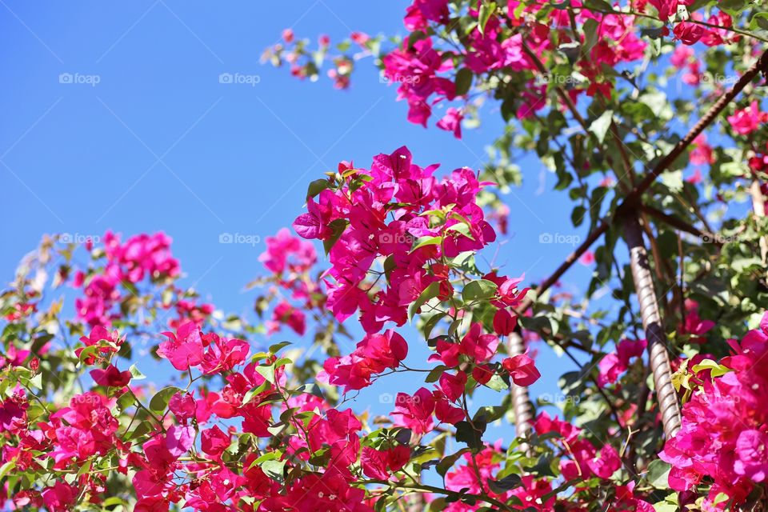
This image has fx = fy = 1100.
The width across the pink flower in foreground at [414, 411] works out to four centimetres.
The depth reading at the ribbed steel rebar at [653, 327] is one hundred twenty-seven centimetres.
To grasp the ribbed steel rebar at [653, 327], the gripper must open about two centimetres.
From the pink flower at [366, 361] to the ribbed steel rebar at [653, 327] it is forty-four centimetres.
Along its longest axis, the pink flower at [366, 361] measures eight centimetres.
